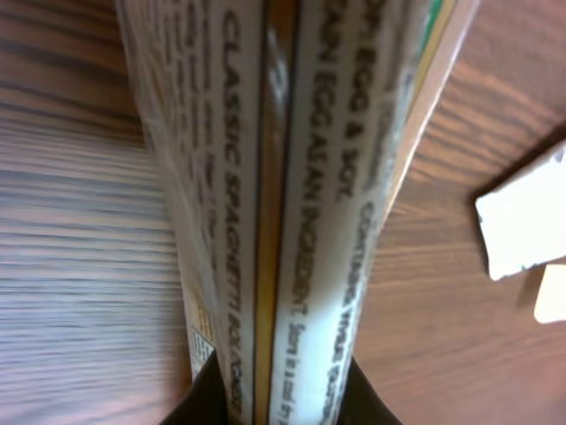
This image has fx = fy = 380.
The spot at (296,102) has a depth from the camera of 4.1 cm.
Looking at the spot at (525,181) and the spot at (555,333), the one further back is the spot at (555,333).
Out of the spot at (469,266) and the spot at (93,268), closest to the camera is the spot at (93,268).
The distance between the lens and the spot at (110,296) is 13.8 cm.
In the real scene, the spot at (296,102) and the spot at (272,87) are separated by 0.3 cm, point to point.
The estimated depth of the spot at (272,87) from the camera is 4.1 cm.
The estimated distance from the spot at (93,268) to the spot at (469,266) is 21.0 cm.
